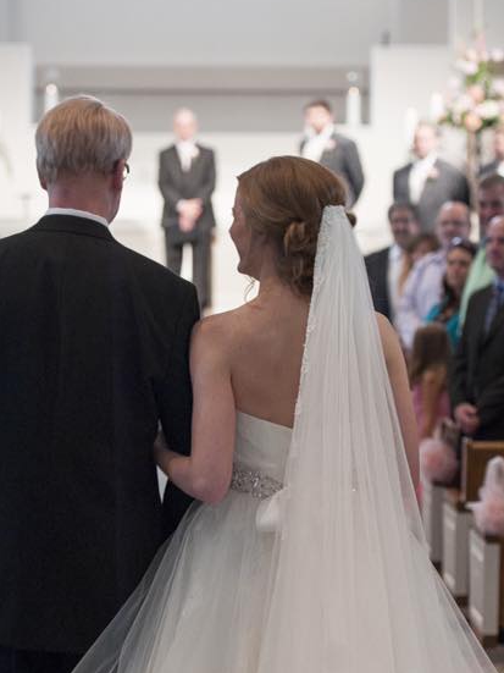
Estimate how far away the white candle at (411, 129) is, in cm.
1433.6
